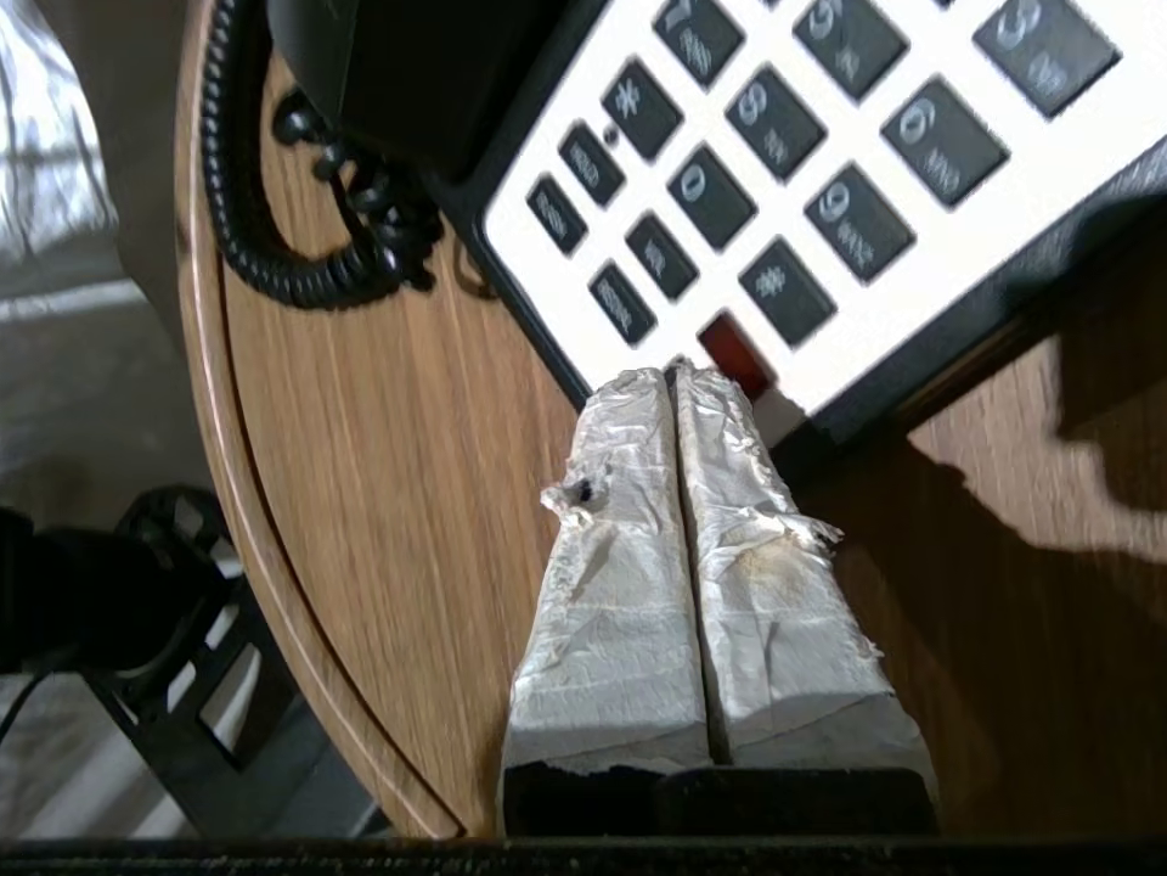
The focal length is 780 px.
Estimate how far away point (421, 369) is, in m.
0.225
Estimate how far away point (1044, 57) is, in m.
0.093
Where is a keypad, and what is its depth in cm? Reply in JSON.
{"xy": [935, 132], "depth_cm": 10.3}
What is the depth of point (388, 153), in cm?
15.3
